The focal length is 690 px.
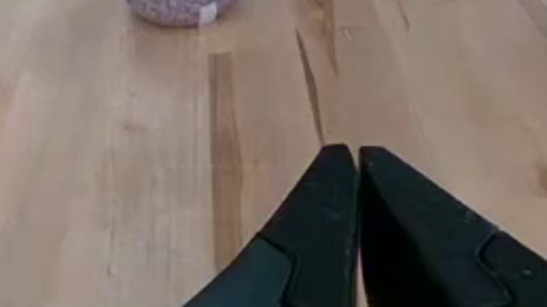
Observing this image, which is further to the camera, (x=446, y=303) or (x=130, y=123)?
(x=130, y=123)

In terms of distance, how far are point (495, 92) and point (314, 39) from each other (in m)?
0.089

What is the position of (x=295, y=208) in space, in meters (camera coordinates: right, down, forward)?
(0.003, 0.006, 0.084)

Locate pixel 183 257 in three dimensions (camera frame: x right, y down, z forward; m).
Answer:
(-0.030, 0.035, 0.244)

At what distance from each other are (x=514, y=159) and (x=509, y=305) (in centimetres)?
21.9

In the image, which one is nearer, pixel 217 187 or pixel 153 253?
pixel 153 253

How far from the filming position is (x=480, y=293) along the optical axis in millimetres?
65

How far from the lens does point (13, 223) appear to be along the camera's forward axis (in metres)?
0.258

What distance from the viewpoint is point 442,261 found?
0.232 ft

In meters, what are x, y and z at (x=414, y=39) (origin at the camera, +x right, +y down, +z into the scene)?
(0.069, -0.056, 0.330)

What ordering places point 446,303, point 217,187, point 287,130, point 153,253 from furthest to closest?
1. point 287,130
2. point 217,187
3. point 153,253
4. point 446,303

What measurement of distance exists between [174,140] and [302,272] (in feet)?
0.729

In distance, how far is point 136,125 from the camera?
0.965 feet

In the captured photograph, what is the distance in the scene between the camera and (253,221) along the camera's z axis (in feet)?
0.831

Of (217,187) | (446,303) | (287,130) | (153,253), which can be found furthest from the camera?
(287,130)

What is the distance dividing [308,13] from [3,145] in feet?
0.521

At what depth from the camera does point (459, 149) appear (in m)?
0.275

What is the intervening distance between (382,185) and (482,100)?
0.220 metres

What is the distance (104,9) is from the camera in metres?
0.362

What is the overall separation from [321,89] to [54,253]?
0.129 metres

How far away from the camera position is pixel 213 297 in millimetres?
65

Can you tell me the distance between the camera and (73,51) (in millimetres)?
335
